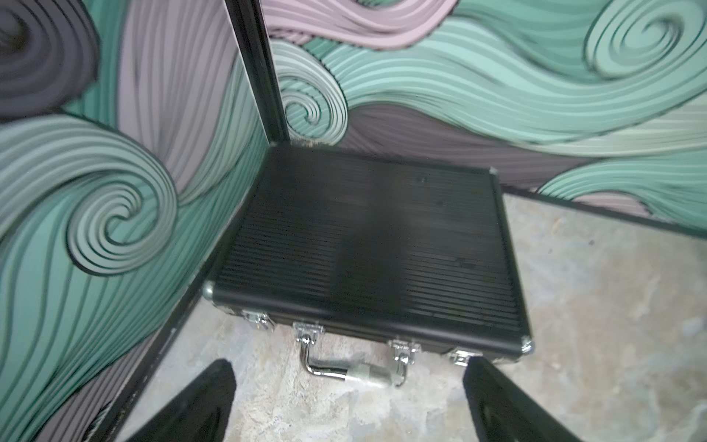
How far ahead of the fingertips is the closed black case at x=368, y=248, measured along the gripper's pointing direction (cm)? 14.9 centimeters
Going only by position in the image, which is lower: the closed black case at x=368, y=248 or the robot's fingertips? The robot's fingertips
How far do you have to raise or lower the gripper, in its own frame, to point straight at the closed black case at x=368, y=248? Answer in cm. Down: 4.4 centimeters
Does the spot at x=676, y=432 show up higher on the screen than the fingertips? No
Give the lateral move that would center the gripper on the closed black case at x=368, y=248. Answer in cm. Right: 1.9 centimeters
